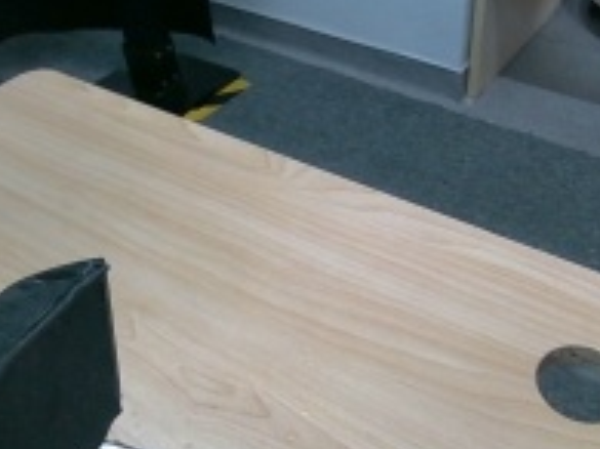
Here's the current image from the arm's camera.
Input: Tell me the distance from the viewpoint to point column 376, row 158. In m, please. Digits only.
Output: 1.49
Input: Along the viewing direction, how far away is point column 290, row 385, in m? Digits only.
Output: 0.36
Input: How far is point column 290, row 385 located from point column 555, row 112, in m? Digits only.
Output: 1.40
